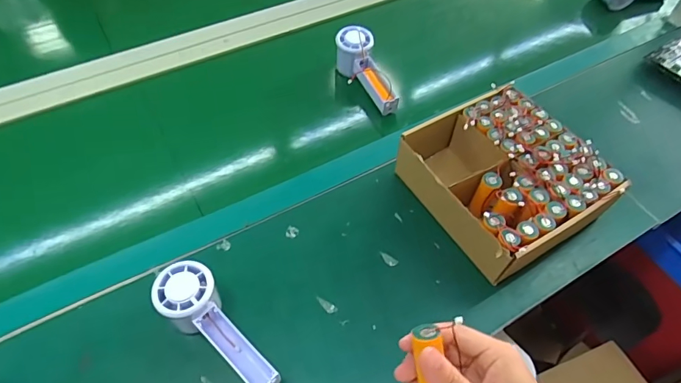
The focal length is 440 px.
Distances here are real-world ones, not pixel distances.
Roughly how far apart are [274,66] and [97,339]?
50.0 centimetres

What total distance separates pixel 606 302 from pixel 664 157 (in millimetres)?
574

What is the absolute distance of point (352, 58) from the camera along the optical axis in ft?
2.250

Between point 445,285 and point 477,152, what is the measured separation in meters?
0.170

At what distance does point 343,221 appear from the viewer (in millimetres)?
543

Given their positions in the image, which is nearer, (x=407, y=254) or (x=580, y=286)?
(x=407, y=254)

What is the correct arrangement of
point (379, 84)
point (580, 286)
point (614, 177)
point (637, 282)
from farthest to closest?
point (580, 286) > point (637, 282) > point (379, 84) > point (614, 177)

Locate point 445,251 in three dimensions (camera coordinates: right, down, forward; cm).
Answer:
(12.5, 7.1, 51.9)

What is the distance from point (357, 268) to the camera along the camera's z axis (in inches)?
19.89

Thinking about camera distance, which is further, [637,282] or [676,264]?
[637,282]

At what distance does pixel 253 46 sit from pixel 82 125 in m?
0.394

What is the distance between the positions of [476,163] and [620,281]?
710 millimetres

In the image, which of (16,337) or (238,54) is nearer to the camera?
(16,337)

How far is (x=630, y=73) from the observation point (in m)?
0.713

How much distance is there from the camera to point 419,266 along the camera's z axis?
1.664 ft

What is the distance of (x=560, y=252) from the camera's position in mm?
525

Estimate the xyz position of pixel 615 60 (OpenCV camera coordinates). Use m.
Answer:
(0.451, -0.216, 0.717)

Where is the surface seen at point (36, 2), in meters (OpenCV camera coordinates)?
(-0.693, -0.433, 0.999)

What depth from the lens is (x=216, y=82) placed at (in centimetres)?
77.5

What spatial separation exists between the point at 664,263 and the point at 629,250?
0.294ft

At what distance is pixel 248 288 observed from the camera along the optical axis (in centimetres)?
49.1

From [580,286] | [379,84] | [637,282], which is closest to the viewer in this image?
[379,84]

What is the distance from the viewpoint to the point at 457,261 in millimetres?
511
